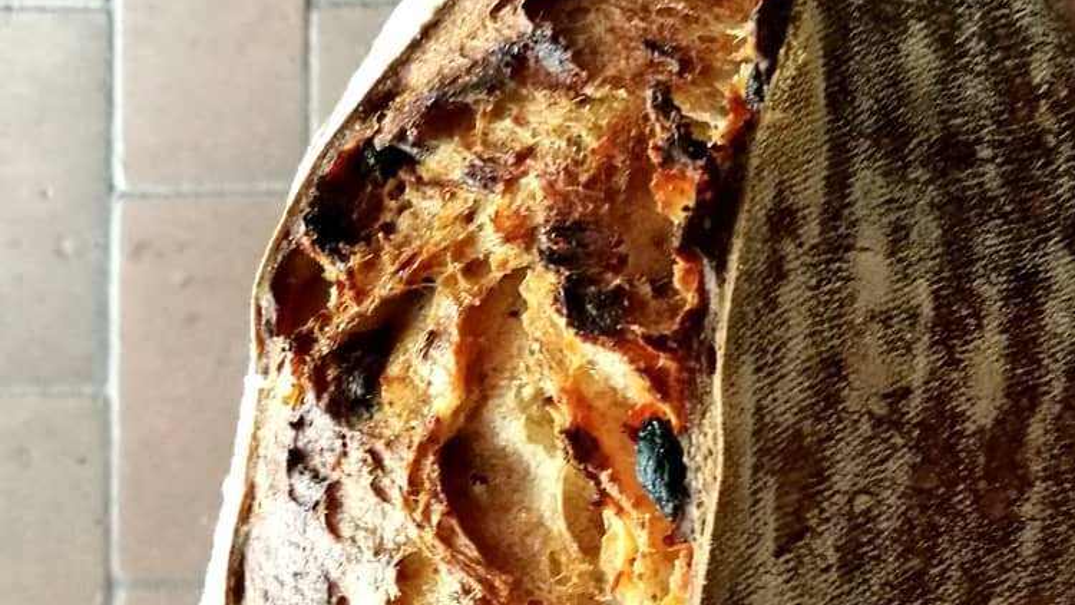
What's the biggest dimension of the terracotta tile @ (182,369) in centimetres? 21 cm
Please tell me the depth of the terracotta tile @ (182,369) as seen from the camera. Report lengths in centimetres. 142 cm
